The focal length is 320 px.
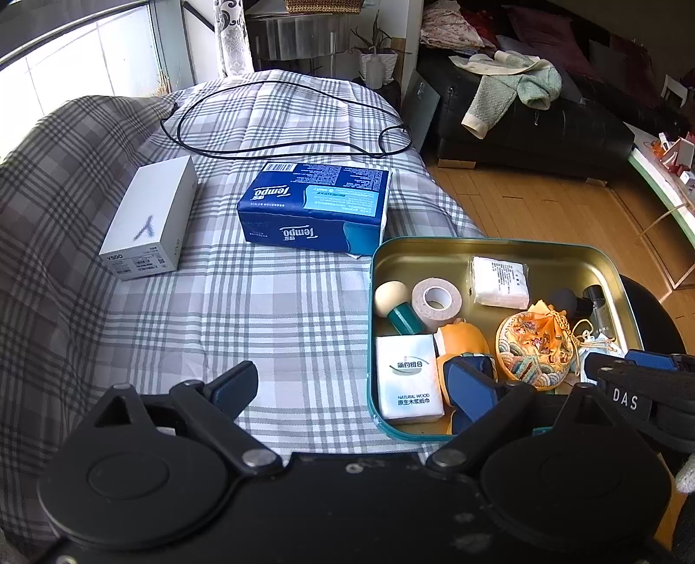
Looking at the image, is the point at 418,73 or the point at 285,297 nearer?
the point at 285,297

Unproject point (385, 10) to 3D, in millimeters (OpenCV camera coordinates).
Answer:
(111, -1014, 869)

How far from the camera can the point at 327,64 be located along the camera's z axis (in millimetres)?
833

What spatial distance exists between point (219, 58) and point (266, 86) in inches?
18.38

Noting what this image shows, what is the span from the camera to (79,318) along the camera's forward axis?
271mm

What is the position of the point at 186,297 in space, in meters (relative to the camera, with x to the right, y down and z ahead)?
(-0.186, 0.013, 0.323)

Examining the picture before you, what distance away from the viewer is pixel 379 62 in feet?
3.116

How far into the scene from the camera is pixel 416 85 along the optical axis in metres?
1.049

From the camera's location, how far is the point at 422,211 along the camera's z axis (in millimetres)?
412

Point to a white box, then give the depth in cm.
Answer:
(150, 224), 31.7 cm

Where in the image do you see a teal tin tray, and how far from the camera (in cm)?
(487,247), 33.9 cm

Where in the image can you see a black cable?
(278, 130)

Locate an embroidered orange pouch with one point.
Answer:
(537, 349)

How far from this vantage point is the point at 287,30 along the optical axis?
68.2 cm

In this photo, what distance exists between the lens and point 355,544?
0.126 feet

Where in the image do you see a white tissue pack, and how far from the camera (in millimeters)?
(408, 378), 250 millimeters

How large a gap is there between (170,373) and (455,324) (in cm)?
27.1

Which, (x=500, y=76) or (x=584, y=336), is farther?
(x=500, y=76)

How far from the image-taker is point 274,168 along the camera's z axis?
36.0cm

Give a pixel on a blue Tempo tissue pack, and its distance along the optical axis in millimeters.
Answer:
(317, 208), 318 millimeters

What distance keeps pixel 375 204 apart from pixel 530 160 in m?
1.103

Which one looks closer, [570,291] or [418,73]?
[570,291]
